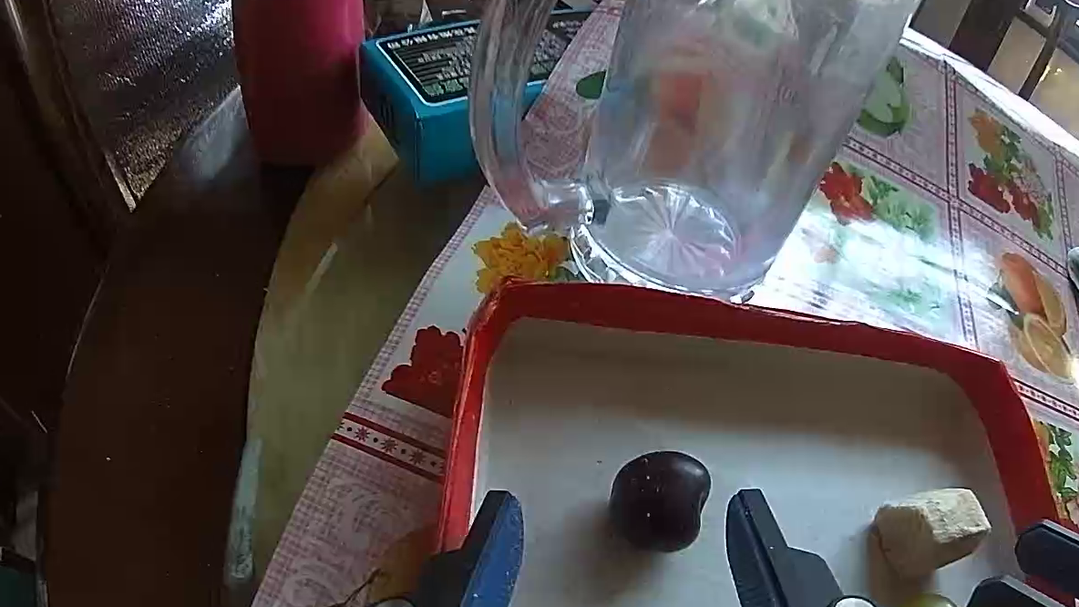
(1) If I poke the right side of the dark round fruit at <658, 496>, as seen in the image, does it move closer to the beige chunk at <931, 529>?
Solution: No.
(2) If I want a cropped picture showing the beige chunk without the dark round fruit at <658, 496>, should I cut from the left or right side?
Solution: Left.
